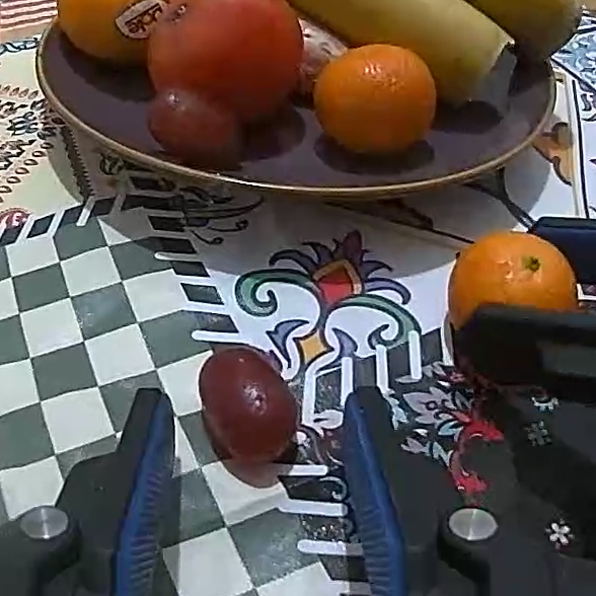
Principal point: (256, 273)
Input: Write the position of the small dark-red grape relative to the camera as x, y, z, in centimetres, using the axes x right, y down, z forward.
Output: (-0.3, 3.2, 12.7)
